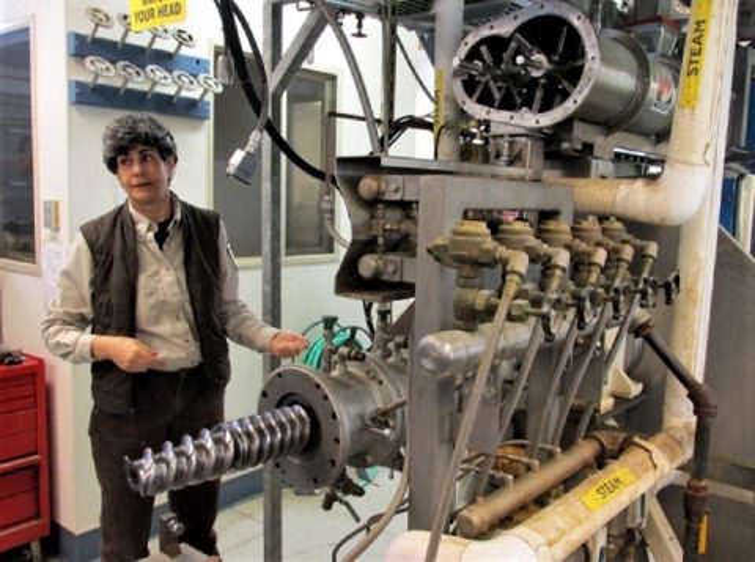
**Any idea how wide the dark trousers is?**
It measures about 35 cm.

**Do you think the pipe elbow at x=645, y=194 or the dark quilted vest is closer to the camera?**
It's the pipe elbow.

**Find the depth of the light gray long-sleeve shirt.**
I'd say 276 cm.

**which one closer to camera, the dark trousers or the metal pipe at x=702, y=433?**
The nearer one is the metal pipe.

